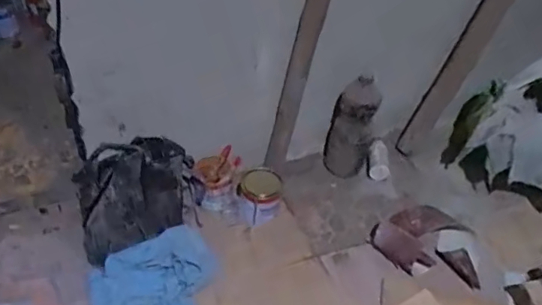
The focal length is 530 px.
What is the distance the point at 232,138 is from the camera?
5.152 ft

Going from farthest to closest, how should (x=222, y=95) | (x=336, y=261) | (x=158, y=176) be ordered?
(x=222, y=95) > (x=336, y=261) > (x=158, y=176)

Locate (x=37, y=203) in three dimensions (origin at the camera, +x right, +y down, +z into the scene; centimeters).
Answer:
(-61.6, 13.4, 132.9)

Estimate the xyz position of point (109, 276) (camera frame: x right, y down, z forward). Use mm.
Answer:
(-376, 287, 1182)

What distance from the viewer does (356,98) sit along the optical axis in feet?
4.531

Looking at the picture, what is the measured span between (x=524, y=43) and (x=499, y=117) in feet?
1.055

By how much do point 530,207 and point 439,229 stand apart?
0.910ft

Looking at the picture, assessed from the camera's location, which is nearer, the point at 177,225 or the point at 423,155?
the point at 177,225

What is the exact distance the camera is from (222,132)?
5.116 feet

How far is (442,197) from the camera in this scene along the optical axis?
1.576 meters

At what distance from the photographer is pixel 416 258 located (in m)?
1.313

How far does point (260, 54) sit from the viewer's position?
1.393m

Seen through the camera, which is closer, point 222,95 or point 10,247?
point 10,247

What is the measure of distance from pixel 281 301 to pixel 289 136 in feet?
1.689

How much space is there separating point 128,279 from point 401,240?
658 millimetres

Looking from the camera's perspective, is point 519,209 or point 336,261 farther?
point 519,209

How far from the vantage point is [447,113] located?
5.406 ft

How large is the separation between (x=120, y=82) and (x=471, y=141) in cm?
88.6

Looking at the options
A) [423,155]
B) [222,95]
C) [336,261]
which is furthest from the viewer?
[423,155]

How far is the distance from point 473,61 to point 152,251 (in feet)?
3.291

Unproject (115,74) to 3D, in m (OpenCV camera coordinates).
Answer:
(-0.395, -0.197, 1.321)

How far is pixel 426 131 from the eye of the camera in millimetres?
1658

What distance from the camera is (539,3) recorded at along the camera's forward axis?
151.3 centimetres
